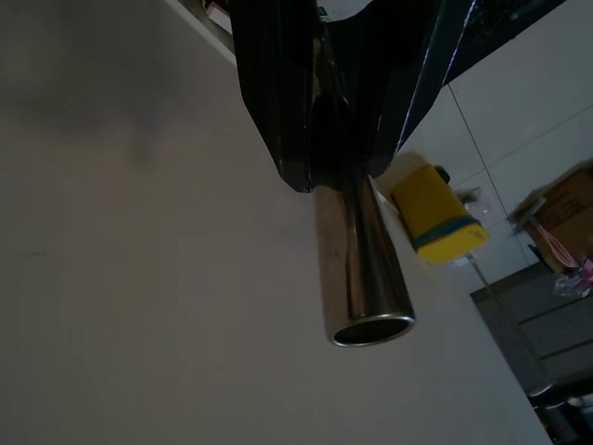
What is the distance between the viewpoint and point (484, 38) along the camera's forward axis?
0.801m

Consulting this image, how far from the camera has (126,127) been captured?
371 mm

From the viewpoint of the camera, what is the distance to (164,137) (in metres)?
0.414

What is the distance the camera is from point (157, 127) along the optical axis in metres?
0.412

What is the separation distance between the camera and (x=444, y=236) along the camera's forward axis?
1.162 m

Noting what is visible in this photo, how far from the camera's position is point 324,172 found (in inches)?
3.39

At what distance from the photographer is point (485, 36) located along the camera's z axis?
2.618ft

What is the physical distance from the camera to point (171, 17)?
23.75 inches
